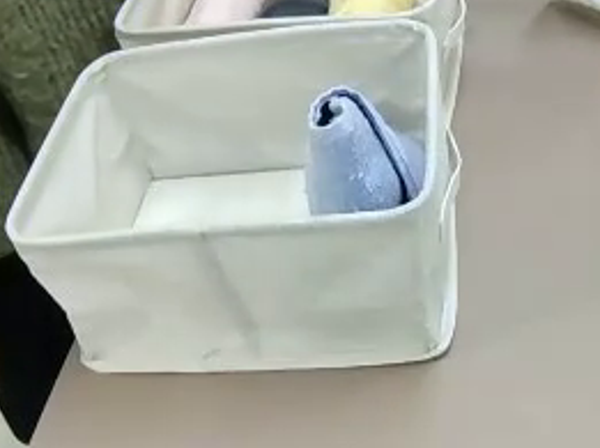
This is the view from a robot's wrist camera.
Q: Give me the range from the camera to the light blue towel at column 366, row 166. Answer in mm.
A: 489 millimeters from the camera.
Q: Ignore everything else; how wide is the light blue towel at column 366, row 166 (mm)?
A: Close to 66 millimeters.
